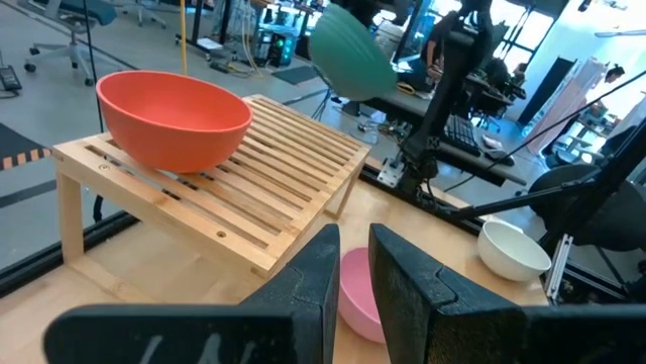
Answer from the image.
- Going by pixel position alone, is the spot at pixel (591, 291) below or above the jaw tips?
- Below
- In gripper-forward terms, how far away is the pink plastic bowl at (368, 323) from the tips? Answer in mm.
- 223 mm
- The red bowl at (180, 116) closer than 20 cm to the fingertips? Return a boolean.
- False
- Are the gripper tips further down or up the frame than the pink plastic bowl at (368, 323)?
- Up
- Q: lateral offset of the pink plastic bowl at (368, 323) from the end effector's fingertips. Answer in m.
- 0.04 m right
